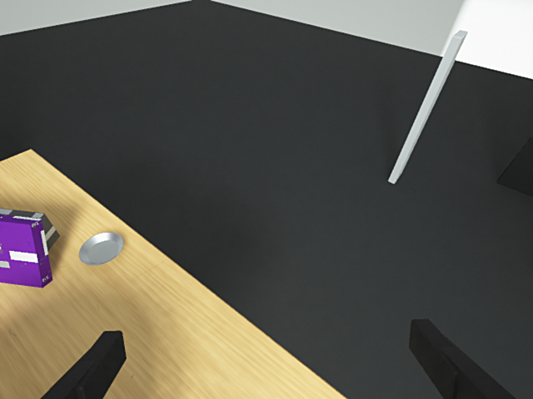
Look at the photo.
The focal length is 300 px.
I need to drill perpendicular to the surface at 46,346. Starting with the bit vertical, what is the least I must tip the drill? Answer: 0 degrees.
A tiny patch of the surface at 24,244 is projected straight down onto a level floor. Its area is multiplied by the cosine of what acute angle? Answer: 65 degrees.
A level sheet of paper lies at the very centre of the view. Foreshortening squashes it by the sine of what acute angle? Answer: 44 degrees.
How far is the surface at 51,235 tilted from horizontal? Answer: 90 degrees.
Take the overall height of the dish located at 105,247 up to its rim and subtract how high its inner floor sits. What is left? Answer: 0.3 inches.
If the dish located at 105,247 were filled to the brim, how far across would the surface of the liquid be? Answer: 2.3 inches.
